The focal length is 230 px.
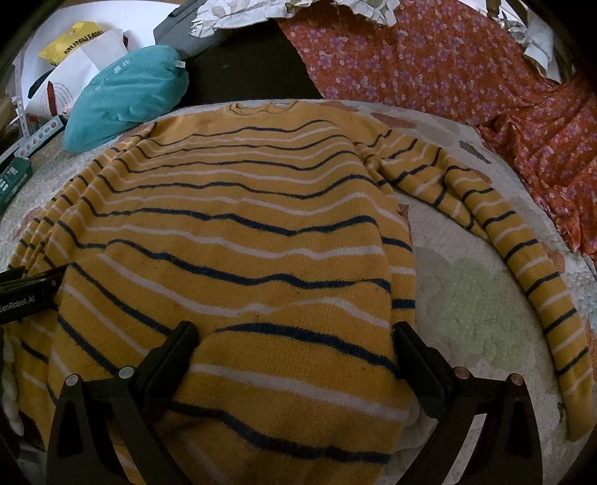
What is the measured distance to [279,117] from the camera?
278 mm

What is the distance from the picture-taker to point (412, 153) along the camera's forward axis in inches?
9.45

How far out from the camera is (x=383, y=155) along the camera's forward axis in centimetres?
22.9

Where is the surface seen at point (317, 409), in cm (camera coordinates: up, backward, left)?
(-5.1, -6.4, -0.7)

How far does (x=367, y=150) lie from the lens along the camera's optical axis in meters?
0.217

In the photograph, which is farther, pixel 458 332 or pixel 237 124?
pixel 237 124

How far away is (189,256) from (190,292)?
25 mm

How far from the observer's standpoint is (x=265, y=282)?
119 mm

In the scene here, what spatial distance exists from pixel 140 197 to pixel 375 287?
8.30 inches

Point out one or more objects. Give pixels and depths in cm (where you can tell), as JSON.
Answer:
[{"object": "white knitted mat", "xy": [466, 309], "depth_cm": 11.8}, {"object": "teal cushion", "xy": [126, 97]}, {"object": "yellow striped sweater", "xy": [238, 238], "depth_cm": 14.0}, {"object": "red floral cloth", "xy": [466, 67]}]

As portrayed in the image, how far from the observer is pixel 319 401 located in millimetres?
66

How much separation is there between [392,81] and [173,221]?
0.548 metres

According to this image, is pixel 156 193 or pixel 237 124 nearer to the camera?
pixel 156 193

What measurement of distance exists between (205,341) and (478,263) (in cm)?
20.0

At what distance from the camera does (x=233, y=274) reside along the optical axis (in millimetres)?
124

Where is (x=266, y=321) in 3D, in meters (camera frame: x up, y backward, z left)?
(-0.027, -0.091, 0.012)

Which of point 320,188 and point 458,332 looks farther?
point 320,188

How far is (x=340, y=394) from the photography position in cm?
6.9
